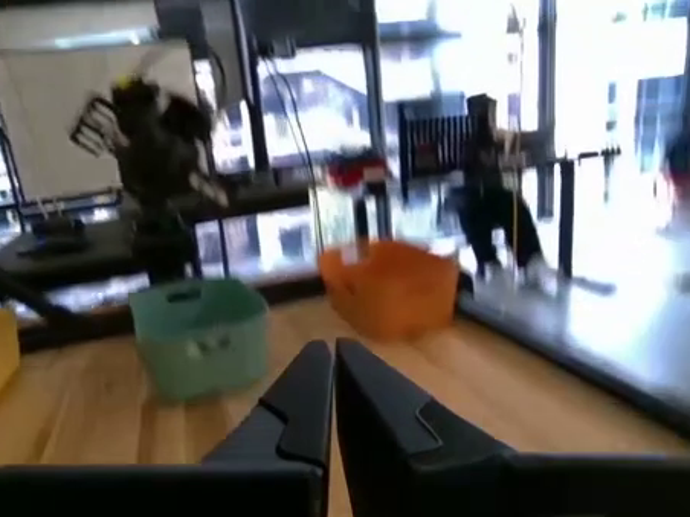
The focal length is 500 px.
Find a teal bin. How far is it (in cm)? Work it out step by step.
Location: (202, 334)
Edge pixels: (139, 349), (265, 326)
Size in pixels = sqrt((265 - 139)^2 + (349 - 326)^2) = 128 px
Actual size ≈ 13.1 cm
Distance = focal length * actual size / size in pixels = 500 * 13.1 / 128 = 51.2 cm
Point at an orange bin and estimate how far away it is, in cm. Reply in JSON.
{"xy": [388, 290], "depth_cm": 58.3}
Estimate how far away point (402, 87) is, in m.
3.801
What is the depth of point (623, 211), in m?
4.279
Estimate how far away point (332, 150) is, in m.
3.812
